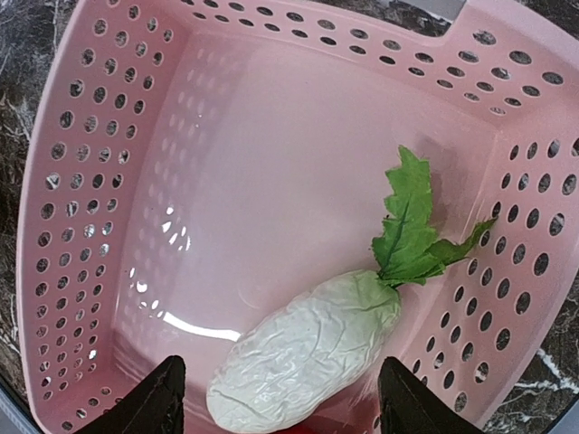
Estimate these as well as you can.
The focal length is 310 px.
### Find which of point (537, 277) and point (50, 223) lies farther from the camera.
point (50, 223)

### Find which of point (386, 208) and point (175, 287) lies farther from the camera.
point (175, 287)

### Find which of point (502, 384) and point (491, 108) lies farther from the camera.
point (491, 108)

### the depth at point (432, 31)?
Approximately 8.9 centimetres.

### Find the distance between point (50, 223) and point (491, 108).
Looks like 22.1 centimetres.

### Not the pixel distance, the real one: how far is point (175, 287) from point (432, 31)?
That's roughly 19.1 centimetres.

